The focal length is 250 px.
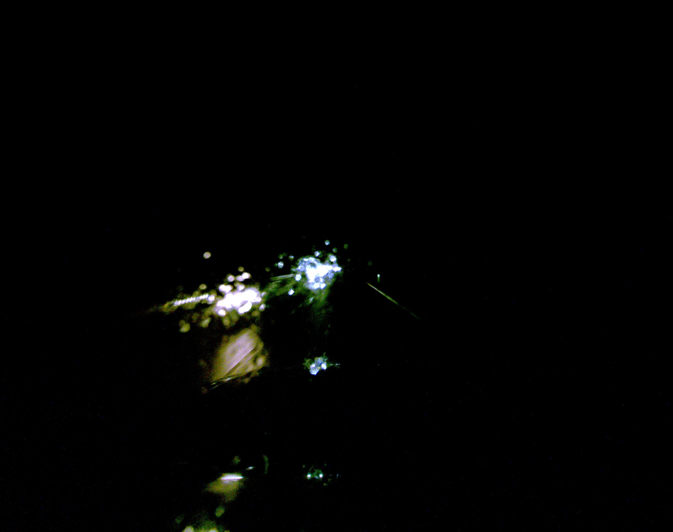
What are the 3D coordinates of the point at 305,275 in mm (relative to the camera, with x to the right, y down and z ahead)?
(-4886, 1447, 34065)

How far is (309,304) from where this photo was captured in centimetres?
1008

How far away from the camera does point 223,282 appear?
26.3 feet

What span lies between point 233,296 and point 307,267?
2611cm

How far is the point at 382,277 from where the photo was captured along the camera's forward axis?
23698 millimetres

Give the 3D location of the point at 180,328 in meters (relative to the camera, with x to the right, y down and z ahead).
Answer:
(-4.21, 1.64, 6.59)

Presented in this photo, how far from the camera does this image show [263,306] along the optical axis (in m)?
9.05

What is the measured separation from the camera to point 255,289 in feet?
27.8

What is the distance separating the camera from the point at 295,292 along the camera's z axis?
1549cm

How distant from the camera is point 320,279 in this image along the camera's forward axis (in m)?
34.3

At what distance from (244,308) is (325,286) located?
11.5m

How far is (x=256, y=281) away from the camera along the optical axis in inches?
352

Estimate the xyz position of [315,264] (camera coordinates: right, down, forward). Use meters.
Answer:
(-3.59, -0.01, 34.47)

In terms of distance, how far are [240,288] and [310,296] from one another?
493 centimetres

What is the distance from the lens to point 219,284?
8032 mm
